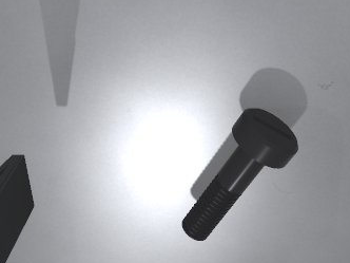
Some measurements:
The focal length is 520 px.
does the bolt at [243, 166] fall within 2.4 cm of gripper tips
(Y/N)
Y
